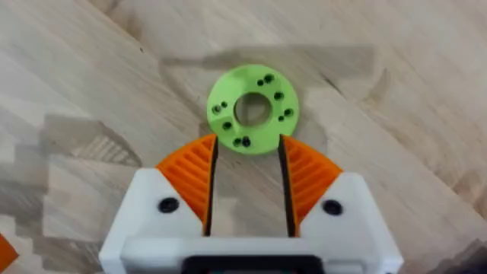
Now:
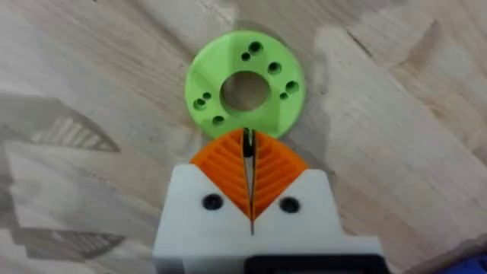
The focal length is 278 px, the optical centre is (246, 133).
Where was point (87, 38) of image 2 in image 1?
[131, 75]
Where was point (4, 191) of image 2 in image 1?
[37, 200]
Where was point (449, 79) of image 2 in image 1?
[403, 112]
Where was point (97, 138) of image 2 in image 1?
[126, 153]
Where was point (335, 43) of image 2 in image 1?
[314, 83]
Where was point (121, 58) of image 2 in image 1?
[154, 90]
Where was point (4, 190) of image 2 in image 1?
[38, 199]
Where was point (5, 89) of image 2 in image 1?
[61, 112]
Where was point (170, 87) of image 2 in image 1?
[189, 113]
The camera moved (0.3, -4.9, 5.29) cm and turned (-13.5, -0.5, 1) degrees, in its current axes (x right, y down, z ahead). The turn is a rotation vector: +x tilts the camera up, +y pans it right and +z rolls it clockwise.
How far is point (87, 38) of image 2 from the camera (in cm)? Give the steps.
In image 1: (131, 75)
Lens distortion: small
Corrected for the turn = (131, 75) rotated by (13.5, 0.5, -1) degrees = (123, 4)
Disparity in x = 123 - 87 = 36 px
Pixels from centre = 123 - 246 = -123 px
Depth = (focal length · move right - pixels from centre · move ahead) / disparity = (278 · 0.3 - (-123) · 5.29) / 36 = (83.4 - (-650.67)) / 36 = 734.07 / 36 = 20.4 cm
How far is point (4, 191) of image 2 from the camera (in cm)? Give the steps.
In image 1: (37, 200)
Lens distortion: small
Corrected for the turn = (37, 200) rotated by (13.5, 0.5, -1) degrees = (47, 136)
Disparity in y = 136 - 191 = -55 px
Pixels from centre = 136 - 133 = 3 px
Depth = (focal length · move down - pixels from centre · move ahead) / disparity = (278 · (-4.9) - 3 · 5.29) / (-55) = (-1362.2 - 15.87) / (-55) = -1378.07 / (-55) = 25.1 cm
